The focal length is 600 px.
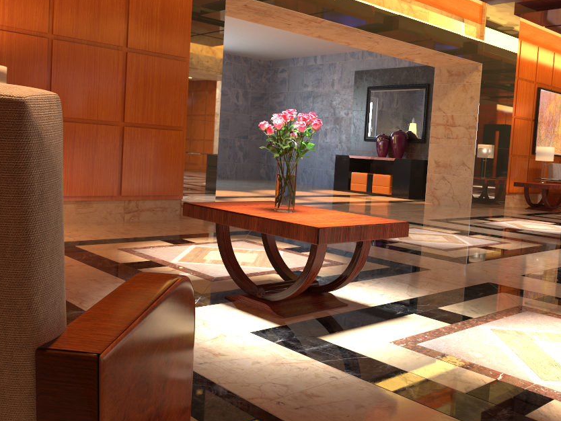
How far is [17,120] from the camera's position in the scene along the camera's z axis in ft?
2.72

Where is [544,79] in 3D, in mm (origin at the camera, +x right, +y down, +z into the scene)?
(5811, -2894, 12966)

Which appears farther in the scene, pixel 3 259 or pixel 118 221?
pixel 118 221

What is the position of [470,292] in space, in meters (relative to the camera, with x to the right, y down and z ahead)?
(1.29, 0.56, 4.06)

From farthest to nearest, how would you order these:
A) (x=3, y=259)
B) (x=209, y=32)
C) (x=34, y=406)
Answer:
1. (x=209, y=32)
2. (x=34, y=406)
3. (x=3, y=259)

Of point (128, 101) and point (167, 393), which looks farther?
point (128, 101)

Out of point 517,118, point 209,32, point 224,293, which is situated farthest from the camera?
point 517,118

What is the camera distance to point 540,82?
12850 mm

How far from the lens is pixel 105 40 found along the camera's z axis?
20.3 ft

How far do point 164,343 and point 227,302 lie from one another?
2.25 metres

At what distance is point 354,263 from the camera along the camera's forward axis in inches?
131

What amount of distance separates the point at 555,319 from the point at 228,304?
191 cm

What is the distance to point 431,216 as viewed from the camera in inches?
368

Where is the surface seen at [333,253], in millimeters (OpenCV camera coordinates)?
(470, 385, 5313)

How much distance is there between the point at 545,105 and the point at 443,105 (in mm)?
2900

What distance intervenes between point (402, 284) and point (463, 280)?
1.89 feet

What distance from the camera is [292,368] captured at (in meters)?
2.46

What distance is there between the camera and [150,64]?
655 centimetres

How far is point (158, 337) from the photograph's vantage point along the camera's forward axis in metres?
1.17

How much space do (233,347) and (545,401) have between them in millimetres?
1286

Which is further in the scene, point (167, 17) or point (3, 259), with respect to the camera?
point (167, 17)

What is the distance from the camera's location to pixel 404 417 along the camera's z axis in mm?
2071

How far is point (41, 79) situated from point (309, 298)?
3.85 m
